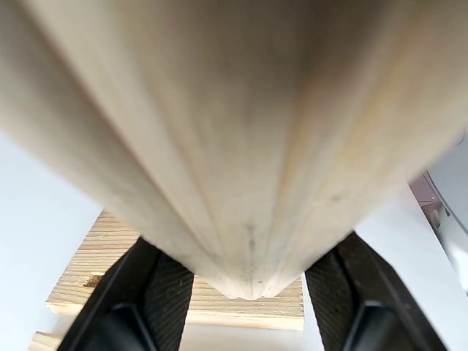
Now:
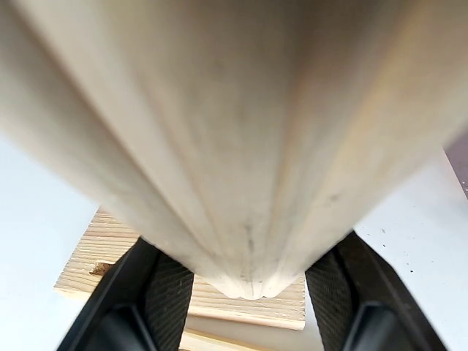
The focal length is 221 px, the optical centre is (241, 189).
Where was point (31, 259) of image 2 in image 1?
out of view
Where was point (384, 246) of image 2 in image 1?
hidden
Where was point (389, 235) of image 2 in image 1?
hidden
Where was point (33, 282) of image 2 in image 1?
out of view
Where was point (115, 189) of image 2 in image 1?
moved
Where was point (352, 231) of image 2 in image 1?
on the gripper
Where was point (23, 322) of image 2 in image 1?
out of view
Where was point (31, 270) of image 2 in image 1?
out of view
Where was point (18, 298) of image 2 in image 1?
out of view
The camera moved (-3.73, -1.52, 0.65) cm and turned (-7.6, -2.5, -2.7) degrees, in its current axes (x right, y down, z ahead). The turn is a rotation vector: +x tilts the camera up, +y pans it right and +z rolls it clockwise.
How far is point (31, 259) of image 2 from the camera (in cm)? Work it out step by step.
Same point in image 1: out of view, so can't triangulate
Depth by eye ≈ 26.6 cm
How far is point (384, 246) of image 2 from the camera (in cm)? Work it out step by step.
Same point in image 1: hidden, so can't triangulate
Depth by eye ≈ 22.9 cm
